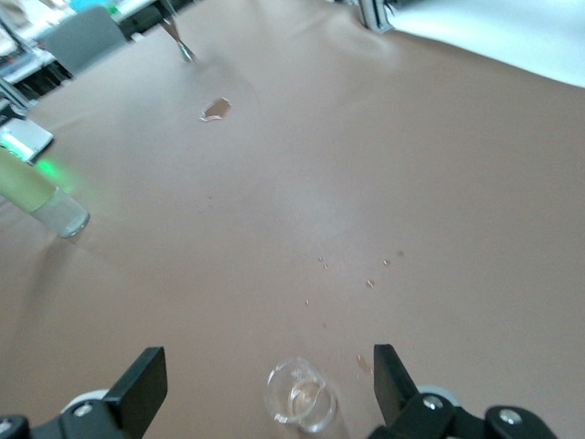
planar end effector move to the cup near [299, 398]:
right 1 inch; down 5 inches
the cup near [299, 398] forward distance from tips along the approach axis:
7 inches
